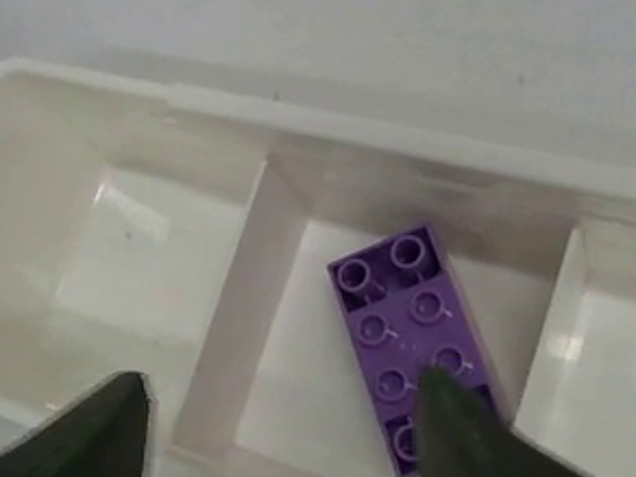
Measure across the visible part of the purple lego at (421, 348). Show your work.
True span ≈ 3.1 cm
Edge pixels: (362, 369), (471, 331)
Span in the image = √((471 − 362)² + (369 − 331)²) = 115 px
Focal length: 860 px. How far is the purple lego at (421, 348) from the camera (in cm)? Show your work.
Depth = focal length × true span ÷ span in the image = 860 × 3.1 ÷ 115 = 23.2 cm
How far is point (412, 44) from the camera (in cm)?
27.7
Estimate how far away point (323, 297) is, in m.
0.263
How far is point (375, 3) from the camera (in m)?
0.286
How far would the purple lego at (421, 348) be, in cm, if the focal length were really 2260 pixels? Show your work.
Depth = focal length × true span ÷ span in the image = 2260 × 3.1 ÷ 115 = 60.9 cm
